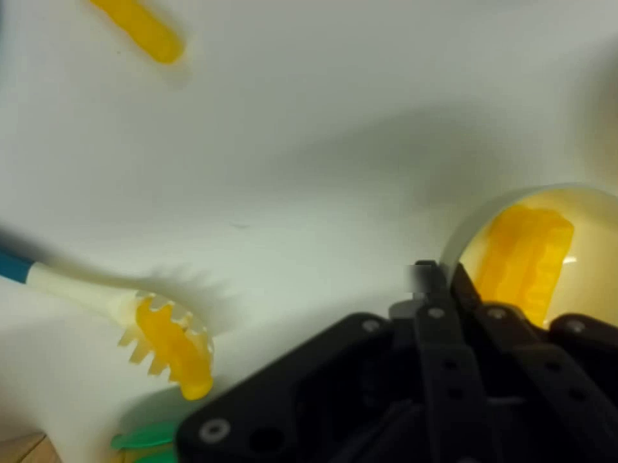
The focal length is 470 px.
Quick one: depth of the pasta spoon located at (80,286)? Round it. around 0.24 meters
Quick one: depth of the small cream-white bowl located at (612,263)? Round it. around 0.17 meters
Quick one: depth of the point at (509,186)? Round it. around 0.21 meters
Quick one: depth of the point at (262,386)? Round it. around 0.10 meters
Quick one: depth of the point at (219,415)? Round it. around 0.09 meters
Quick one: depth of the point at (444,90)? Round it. around 0.20 meters
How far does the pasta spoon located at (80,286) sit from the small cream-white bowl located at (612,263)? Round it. around 0.24 meters
